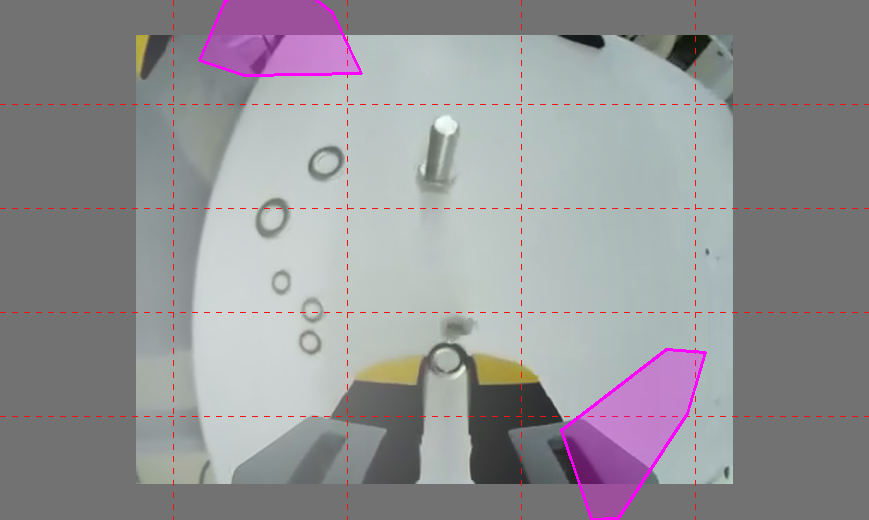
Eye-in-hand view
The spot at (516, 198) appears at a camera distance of 8.8 in.
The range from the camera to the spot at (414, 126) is 9.2 in.
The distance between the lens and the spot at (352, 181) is 8.5 in.
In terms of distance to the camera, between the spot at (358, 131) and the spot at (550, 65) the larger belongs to the spot at (550, 65).
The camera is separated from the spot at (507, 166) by 9.1 in.
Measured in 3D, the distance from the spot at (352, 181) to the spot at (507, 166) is 5.3 in.
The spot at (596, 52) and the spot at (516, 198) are 13.9 in apart.
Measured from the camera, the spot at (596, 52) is 12.0 in away.
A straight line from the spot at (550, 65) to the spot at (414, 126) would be 8.6 in long.
